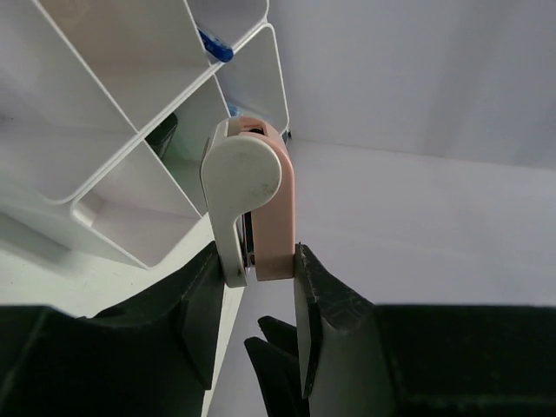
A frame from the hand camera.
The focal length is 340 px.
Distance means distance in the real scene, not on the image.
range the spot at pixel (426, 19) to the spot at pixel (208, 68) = 19.9 inches
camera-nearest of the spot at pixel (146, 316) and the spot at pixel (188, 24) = the spot at pixel (146, 316)
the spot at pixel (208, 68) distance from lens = 7.3 inches
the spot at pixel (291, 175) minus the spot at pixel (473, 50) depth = -17.7 inches
